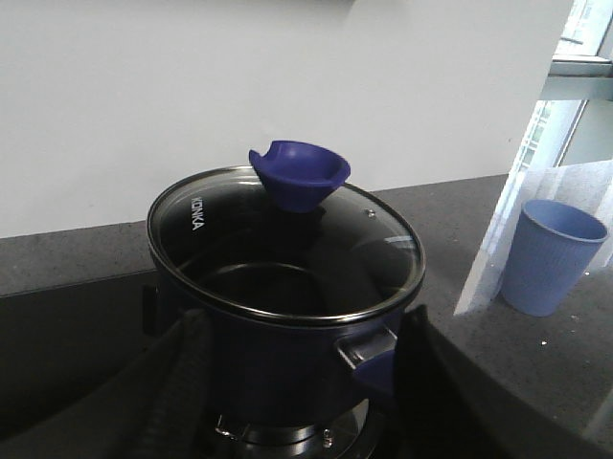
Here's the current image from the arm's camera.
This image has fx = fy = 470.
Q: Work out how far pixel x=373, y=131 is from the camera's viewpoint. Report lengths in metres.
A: 0.647 m
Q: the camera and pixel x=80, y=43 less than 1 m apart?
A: Yes
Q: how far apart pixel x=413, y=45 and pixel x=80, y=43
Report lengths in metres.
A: 0.390 m
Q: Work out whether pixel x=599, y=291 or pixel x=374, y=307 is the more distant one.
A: Pixel x=599, y=291
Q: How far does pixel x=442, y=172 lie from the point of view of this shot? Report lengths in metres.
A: 0.770 m
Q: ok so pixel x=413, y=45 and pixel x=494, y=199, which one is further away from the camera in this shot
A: Pixel x=494, y=199
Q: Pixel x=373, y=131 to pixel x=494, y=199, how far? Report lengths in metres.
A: 0.229 m
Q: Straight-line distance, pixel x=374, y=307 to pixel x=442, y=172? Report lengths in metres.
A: 0.576 m
